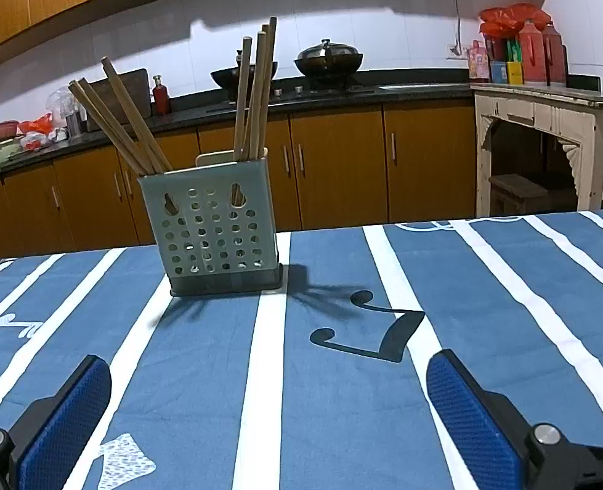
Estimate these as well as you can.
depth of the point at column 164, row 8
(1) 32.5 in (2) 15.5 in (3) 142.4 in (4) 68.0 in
(4) 68.0 in
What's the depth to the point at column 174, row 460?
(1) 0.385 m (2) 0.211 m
(2) 0.211 m
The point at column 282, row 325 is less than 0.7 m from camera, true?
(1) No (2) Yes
(2) Yes
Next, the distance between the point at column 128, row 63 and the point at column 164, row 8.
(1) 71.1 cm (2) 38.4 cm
(2) 38.4 cm
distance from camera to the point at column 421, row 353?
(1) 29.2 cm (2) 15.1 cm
(1) 29.2 cm
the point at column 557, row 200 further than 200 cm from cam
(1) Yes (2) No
(2) No
